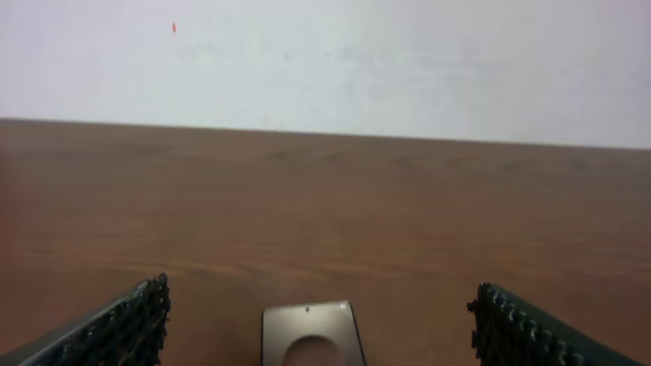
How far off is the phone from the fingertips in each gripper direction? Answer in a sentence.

To touch the phone, the robot must shift its gripper 13 mm to the left, 152 mm down and 113 mm forward.

